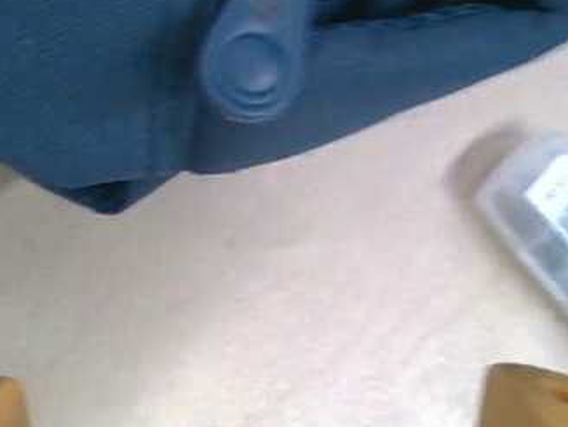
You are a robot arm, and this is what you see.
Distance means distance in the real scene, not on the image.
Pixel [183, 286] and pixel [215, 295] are one centimetre apart.
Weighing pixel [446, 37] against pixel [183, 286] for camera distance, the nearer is pixel [446, 37].
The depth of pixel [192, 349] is eighteen centimetres.
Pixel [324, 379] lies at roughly nineteen centimetres from the camera.
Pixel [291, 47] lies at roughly nine centimetres from the camera.
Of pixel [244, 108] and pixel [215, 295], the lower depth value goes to pixel [244, 108].
